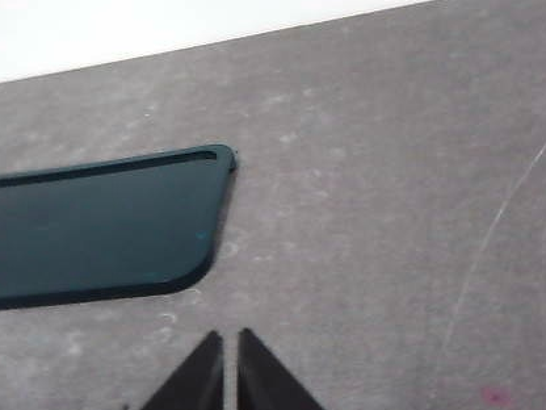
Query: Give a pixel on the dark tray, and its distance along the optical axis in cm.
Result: <45, 235>, 41.5 cm
